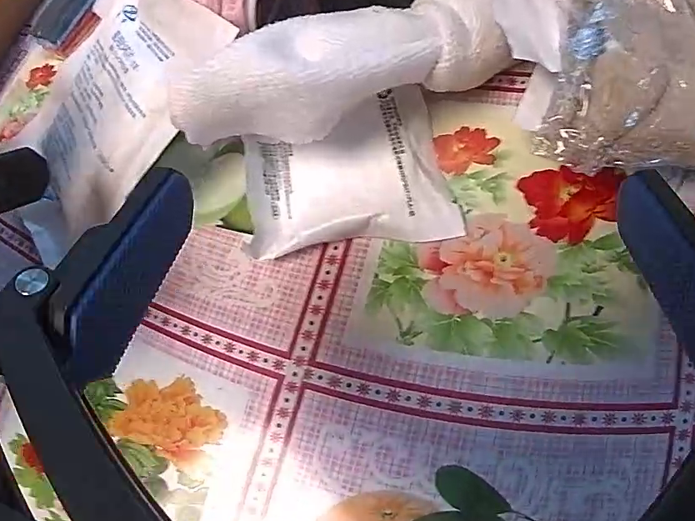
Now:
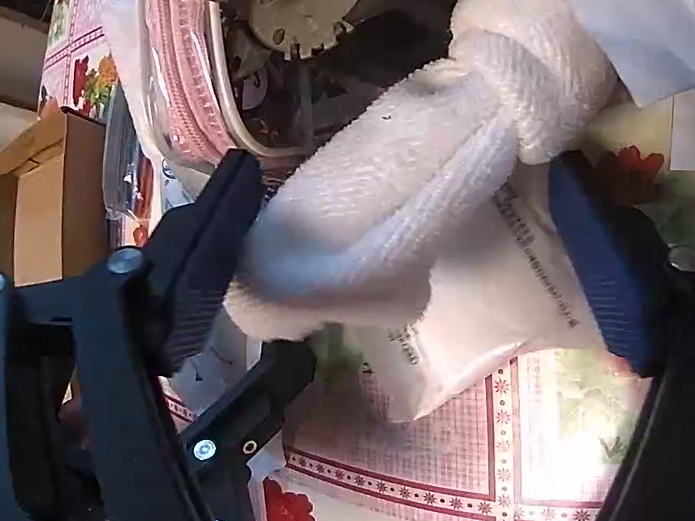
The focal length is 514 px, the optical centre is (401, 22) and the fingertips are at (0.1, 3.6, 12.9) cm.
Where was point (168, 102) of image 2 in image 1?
out of view
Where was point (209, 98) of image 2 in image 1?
out of view
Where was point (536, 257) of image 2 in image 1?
[402, 162]
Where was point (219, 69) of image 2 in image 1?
out of view
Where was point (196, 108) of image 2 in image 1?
out of view
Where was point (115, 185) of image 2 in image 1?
[52, 20]
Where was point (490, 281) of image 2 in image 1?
[363, 167]
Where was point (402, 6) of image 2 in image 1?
out of view
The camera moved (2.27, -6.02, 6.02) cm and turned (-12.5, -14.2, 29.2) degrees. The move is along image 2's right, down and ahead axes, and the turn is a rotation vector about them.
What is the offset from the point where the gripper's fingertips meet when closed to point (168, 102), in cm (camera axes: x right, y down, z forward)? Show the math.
Match in image 1: out of view, so can't triangulate
Depth ~ 13.1 cm
Right of the camera ~ -6.5 cm
Down from the camera ~ 2.2 cm
From the fingertips = (right, down, depth) - fingertips = (-6.5, 2.2, 13.1) - (0.1, 3.6, 12.9) = (-6.6, -1.4, 0.2) cm
Is that point where the fingertips would close? no
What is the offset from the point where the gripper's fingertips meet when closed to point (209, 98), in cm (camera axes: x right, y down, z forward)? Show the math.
Match in image 1: out of view, so can't triangulate
Depth ~ 12.4 cm
Right of the camera ~ -4.9 cm
Down from the camera ~ 1.9 cm
From the fingertips = (right, down, depth) - fingertips = (-4.9, 1.9, 12.4) - (0.1, 3.6, 12.9) = (-5.0, -1.7, -0.5) cm
Is that point where the fingertips would close? no
